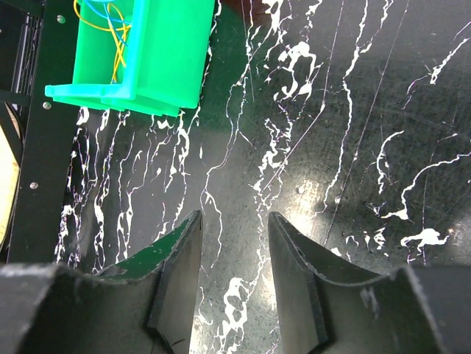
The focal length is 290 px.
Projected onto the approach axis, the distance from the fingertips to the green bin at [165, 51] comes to 137 mm.
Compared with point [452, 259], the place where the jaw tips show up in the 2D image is higher.
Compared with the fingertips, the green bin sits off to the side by 54 mm left.
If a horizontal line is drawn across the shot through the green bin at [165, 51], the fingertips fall below it.
